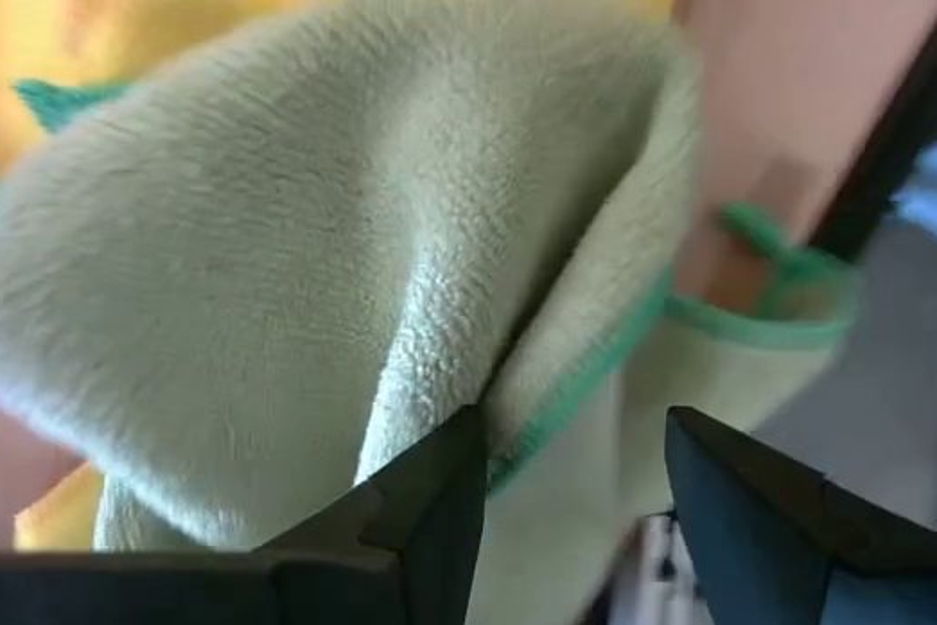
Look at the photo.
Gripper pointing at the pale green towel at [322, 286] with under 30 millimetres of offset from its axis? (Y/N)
N
